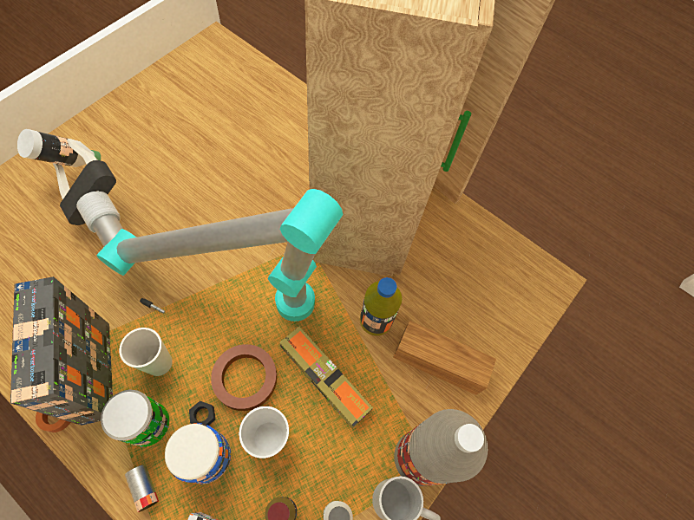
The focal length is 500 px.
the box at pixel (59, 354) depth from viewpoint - 69 cm.
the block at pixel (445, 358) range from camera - 86 cm.
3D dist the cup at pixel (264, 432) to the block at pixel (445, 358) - 33 cm.
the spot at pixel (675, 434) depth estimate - 154 cm.
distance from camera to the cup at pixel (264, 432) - 85 cm.
